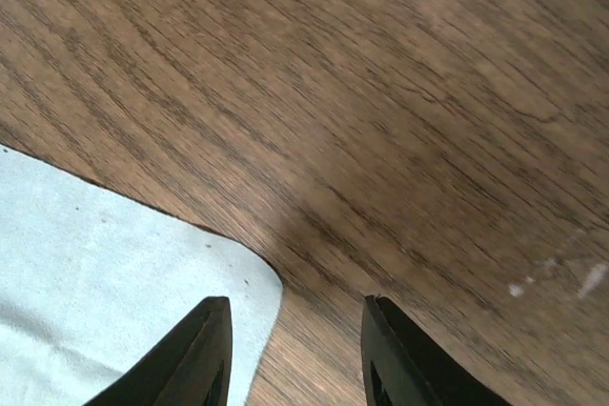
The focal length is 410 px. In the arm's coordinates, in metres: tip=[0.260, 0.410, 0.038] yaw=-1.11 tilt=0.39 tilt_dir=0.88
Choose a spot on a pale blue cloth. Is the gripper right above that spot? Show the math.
Pale blue cloth: at (75, 277)
Going straight down, the gripper lands at: (308, 289)
Error right in the picture ≈ -0.073 m
Error up in the picture ≈ -0.001 m
Picture right, in the arm's axes = (cos(yaw), sin(yaw)) = (cos(-1.11), sin(-1.11)) = (0.445, -0.896)
Picture up, in the arm's axes = (-sin(yaw), cos(yaw)) = (0.896, 0.445)
Move = error right × picture right + error up × picture up = -0.073 × (0.445, -0.896) + (-0.001) × (0.896, 0.445) = (-0.033, 0.065) m
Goal = tip + move = (0.260, 0.410) + (-0.033, 0.065) = (0.227, 0.475) m
Length of the move = √((-0.033)² + 0.065²) = 0.073 m
Lined up (within 0.02 m)? 0.073 ≥ 0.02, so no
